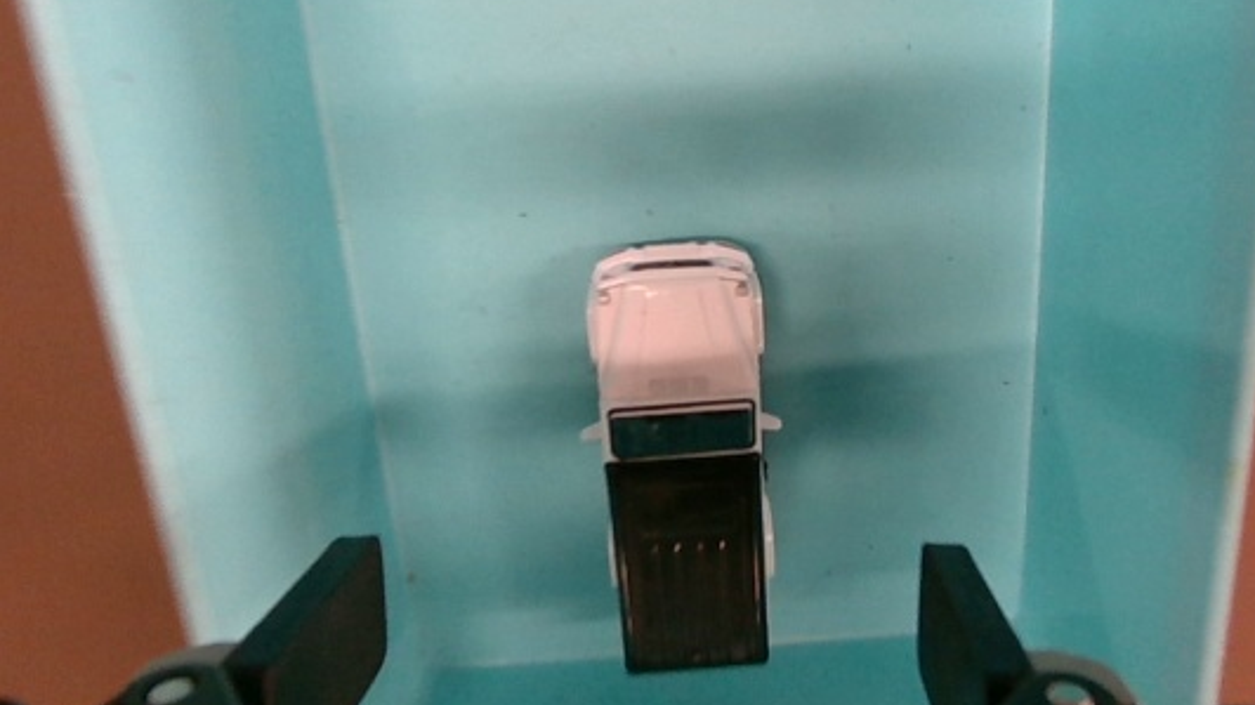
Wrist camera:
Could you tell me whether the jeep near (673, 350) would fit into a gap 7 cm wide? Answer: Yes.
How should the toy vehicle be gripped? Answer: Gently, by its two long sides.
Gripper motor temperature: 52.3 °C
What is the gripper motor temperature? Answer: The gripper motor temperature is 52.3 °C.
Whats the length of the jeep near (673, 350)
Reply in plain English. Answer: Around 12.2 cm, longest side.
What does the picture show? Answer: A white toy vehicle with a black roof sits in a light blue container, with two dark gripper fingers at the bottom edge of the view.
How far from the jeep near (673, 350) is the bin near (1152, 137)? Reply in plain English. Answer: Just about 13.6 cm.
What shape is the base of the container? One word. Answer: Rectangular
